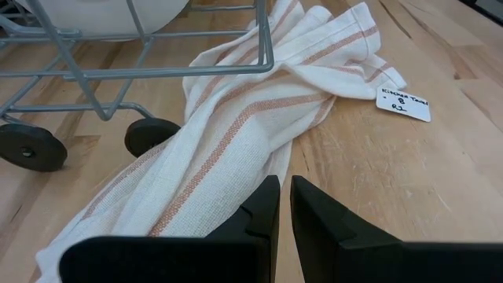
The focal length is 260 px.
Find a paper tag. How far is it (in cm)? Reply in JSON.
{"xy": [395, 101], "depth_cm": 24.4}
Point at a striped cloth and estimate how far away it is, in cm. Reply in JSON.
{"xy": [182, 188], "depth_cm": 14.5}
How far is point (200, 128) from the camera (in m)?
0.163
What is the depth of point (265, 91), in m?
0.200
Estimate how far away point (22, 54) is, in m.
0.317
